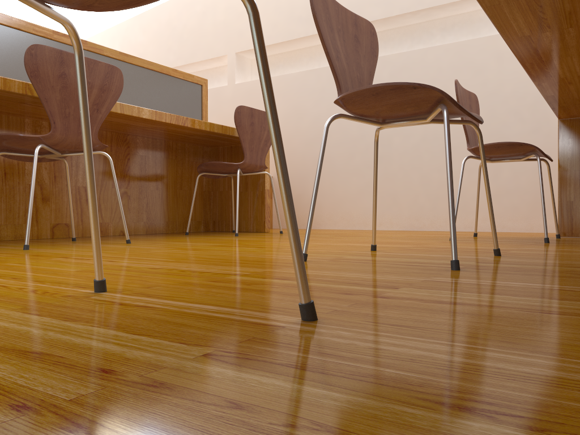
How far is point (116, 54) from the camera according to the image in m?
2.77

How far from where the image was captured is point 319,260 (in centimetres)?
123

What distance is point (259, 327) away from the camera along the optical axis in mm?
502

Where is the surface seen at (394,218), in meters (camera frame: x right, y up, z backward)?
(0.72, -0.01, -3.44)

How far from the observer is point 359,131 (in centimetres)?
358

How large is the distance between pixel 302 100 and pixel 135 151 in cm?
150

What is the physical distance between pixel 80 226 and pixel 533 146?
2.12 m

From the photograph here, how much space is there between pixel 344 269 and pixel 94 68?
133 centimetres

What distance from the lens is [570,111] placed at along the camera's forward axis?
2205mm

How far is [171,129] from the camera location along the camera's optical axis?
262 centimetres

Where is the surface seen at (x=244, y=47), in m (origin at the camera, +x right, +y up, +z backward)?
(-0.37, 1.40, -4.15)

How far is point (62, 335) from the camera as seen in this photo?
1.55 ft

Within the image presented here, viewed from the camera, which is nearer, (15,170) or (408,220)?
(15,170)

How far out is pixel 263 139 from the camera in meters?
2.80

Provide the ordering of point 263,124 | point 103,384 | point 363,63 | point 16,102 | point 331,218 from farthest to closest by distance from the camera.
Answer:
1. point 331,218
2. point 263,124
3. point 16,102
4. point 363,63
5. point 103,384

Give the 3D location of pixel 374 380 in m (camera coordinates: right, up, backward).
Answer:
(0.06, -0.11, -0.34)

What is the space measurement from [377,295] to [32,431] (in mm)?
501

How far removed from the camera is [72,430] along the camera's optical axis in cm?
26

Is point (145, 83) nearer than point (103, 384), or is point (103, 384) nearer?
point (103, 384)

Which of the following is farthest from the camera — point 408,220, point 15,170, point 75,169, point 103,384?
point 408,220

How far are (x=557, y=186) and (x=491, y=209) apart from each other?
186cm

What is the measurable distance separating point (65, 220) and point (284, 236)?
108 centimetres

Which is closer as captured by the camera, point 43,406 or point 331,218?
point 43,406
